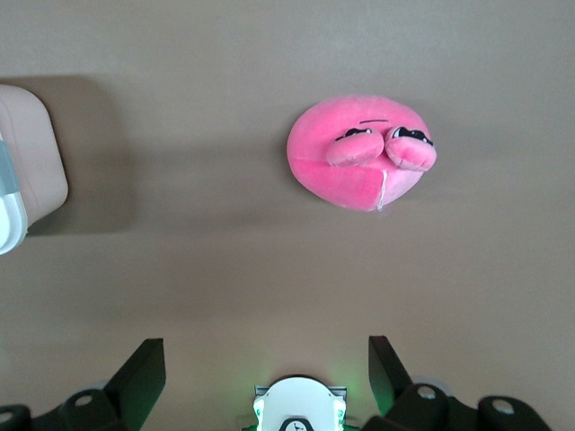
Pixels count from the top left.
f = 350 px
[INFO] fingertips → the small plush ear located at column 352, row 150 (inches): 9.3
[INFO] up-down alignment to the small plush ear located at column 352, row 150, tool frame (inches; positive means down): -4.1
